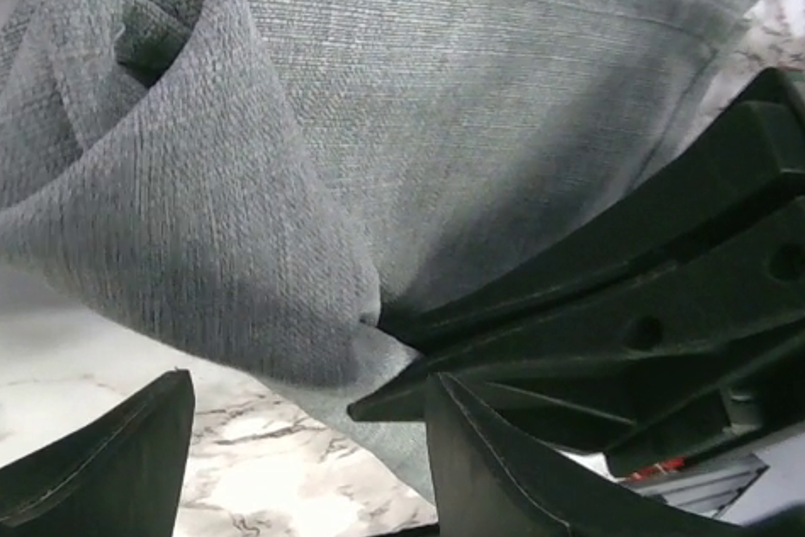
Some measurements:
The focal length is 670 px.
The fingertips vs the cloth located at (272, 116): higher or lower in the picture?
lower

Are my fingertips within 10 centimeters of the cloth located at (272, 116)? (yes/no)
yes

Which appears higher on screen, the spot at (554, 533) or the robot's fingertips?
the robot's fingertips

